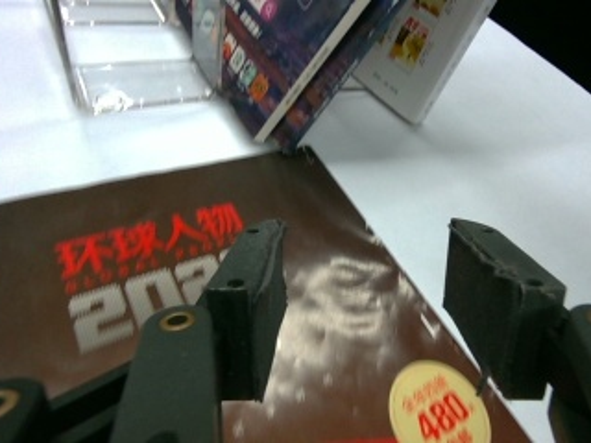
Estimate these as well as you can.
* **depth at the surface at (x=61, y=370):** 14.7 centimeters
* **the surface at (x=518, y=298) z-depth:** 6.6 centimeters
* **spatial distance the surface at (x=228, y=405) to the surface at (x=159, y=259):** 7.0 centimeters
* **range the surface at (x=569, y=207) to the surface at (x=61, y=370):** 32.1 centimeters
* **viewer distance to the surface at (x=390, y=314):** 18.9 centimeters
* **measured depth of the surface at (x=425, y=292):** 20.2 centimeters
